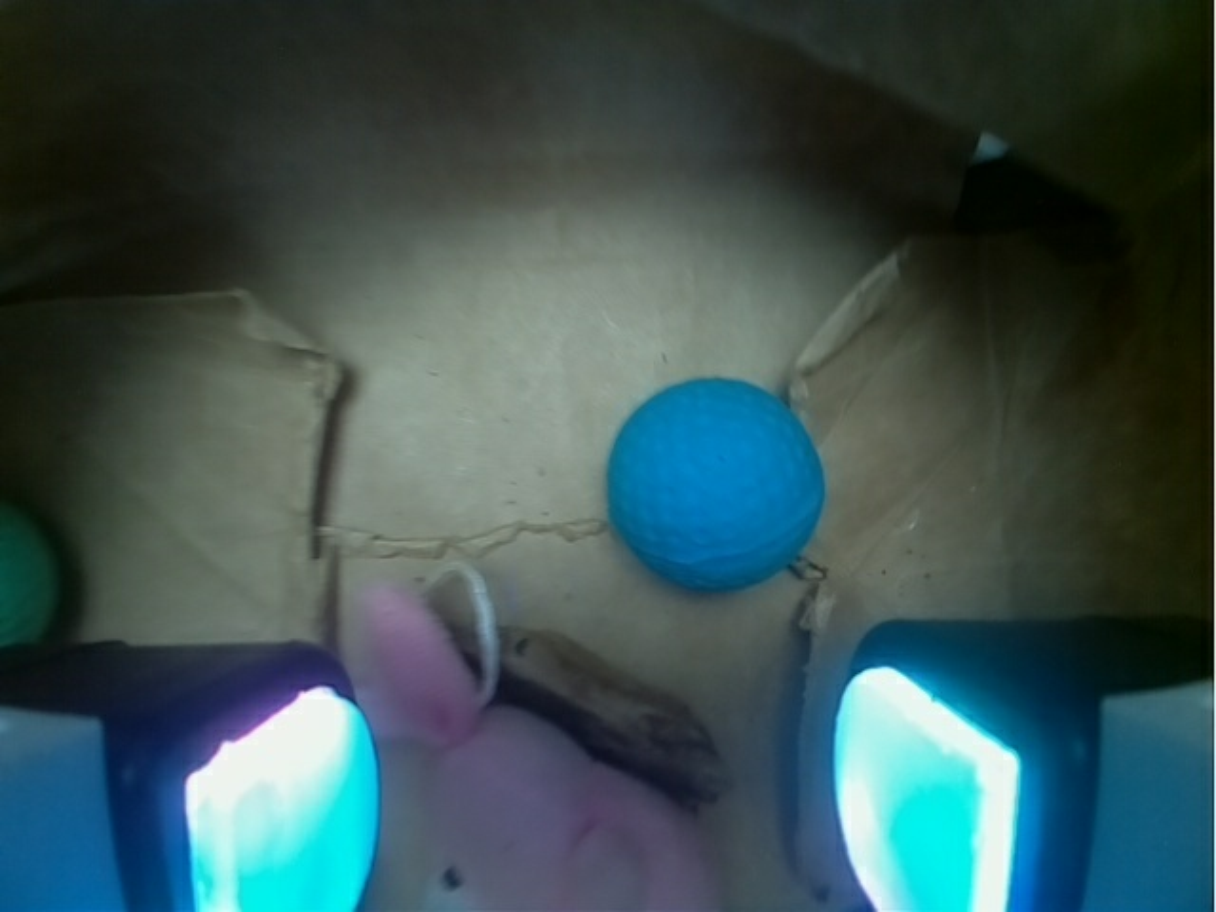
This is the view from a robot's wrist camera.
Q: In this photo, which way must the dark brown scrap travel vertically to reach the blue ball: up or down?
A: up
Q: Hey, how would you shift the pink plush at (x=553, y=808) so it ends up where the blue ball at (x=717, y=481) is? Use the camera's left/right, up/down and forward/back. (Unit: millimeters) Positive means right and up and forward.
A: 28, 56, 4
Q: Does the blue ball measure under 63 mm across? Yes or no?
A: yes
